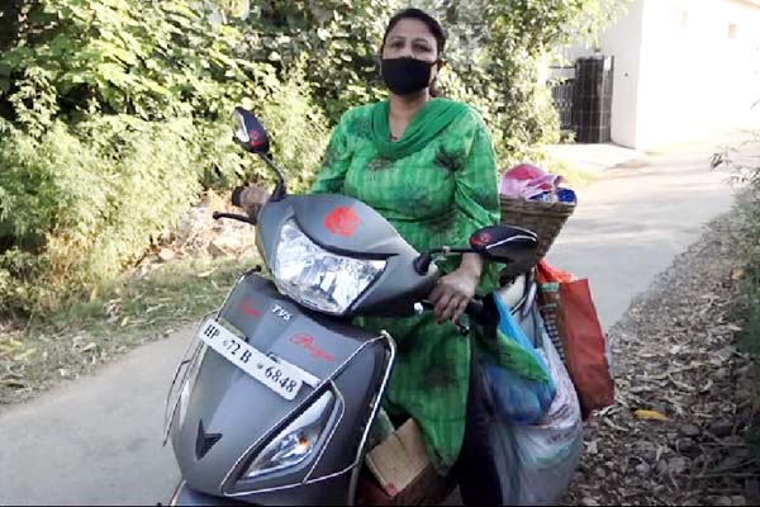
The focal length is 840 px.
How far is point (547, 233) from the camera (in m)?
3.018
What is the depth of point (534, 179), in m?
3.227
